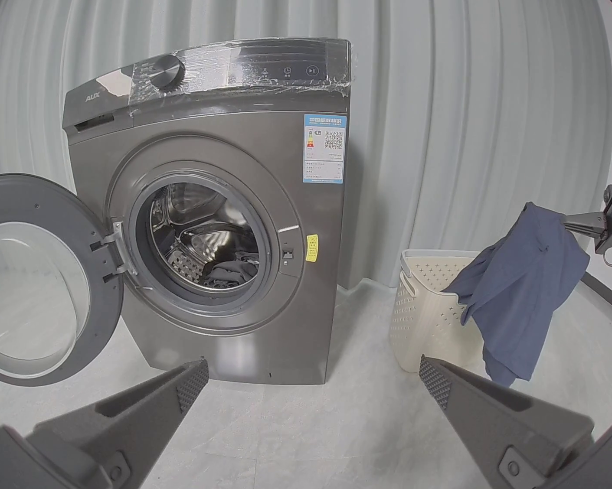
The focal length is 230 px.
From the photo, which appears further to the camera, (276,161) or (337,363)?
(337,363)

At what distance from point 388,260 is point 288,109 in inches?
35.98

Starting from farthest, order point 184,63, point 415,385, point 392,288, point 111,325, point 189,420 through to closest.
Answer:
point 392,288
point 415,385
point 189,420
point 111,325
point 184,63

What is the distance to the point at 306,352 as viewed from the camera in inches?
21.55

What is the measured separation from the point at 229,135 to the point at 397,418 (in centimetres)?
80.3

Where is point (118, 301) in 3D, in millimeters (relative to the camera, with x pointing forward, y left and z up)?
(423, 437, -130)

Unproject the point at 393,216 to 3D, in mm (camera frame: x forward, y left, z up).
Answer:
(985, -398, 129)

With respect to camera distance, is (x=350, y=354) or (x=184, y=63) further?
(x=350, y=354)

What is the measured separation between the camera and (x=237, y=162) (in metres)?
0.365

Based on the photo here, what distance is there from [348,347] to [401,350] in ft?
0.639

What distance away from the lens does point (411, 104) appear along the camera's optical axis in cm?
77.2

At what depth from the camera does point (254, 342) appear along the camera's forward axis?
533 mm

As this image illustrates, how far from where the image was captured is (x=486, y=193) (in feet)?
3.150

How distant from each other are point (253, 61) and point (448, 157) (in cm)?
90.4

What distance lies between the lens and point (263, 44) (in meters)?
0.279

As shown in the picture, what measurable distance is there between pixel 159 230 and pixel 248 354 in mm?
493

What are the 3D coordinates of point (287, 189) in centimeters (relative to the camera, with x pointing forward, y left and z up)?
(37.8, 3.2, 9.3)

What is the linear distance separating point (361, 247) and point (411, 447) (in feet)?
2.590

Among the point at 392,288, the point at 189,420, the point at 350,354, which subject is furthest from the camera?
the point at 392,288

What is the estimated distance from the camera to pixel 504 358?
0.258 meters

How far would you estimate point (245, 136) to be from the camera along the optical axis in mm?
339

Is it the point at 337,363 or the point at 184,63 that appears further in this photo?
the point at 337,363

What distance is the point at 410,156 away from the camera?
0.852 metres
